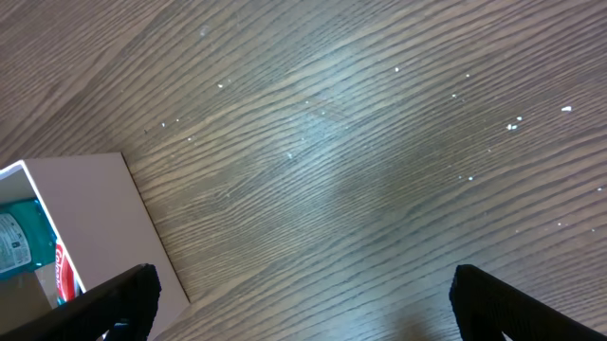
- how much further does the gripper need to advance to be level with the bottle
[mm] Digits only.
= 192
- Do I correct left or right to get aligned with the bottle?
= left
